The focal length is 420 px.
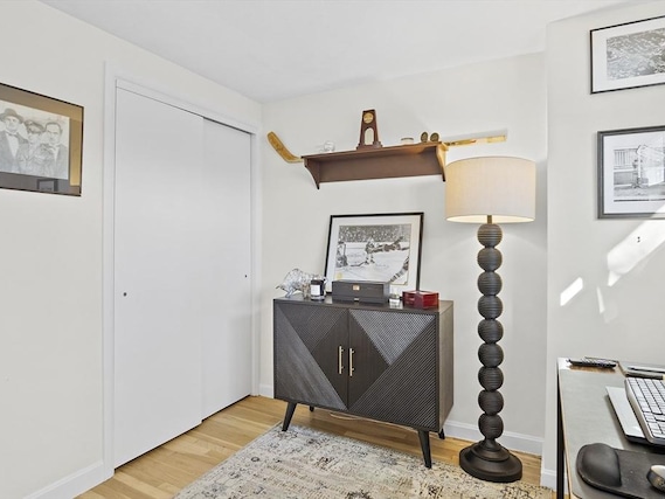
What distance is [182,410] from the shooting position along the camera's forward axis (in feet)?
9.00

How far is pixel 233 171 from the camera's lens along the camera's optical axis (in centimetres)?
325

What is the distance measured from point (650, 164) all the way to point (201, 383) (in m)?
2.92

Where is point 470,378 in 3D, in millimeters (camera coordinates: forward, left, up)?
(2739, -882, -825)

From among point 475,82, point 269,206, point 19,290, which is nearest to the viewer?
point 19,290

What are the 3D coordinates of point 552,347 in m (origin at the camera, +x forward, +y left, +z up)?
(2.26, -1.15, -0.52)

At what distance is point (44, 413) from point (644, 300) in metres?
2.91

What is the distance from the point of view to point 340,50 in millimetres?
2514

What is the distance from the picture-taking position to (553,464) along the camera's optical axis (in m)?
2.26

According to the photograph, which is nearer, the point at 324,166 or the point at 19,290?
the point at 19,290

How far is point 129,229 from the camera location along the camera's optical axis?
237cm

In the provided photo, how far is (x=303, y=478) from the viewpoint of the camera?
2239 millimetres

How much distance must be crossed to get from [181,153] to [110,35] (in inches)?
29.2

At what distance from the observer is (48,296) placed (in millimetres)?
1982

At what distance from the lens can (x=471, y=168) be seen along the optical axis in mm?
2214

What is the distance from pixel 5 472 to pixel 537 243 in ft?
9.63

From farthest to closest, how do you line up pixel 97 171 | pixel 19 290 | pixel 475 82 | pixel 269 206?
1. pixel 269 206
2. pixel 475 82
3. pixel 97 171
4. pixel 19 290

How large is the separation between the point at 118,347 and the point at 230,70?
1.87 metres

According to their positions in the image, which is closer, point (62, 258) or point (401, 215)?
point (62, 258)

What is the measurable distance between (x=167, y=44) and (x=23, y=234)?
4.30 ft

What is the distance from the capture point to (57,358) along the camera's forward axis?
79.7 inches

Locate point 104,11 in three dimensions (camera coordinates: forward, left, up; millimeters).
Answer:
(2038, 1118, 1169)

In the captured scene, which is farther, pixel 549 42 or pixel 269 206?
pixel 269 206
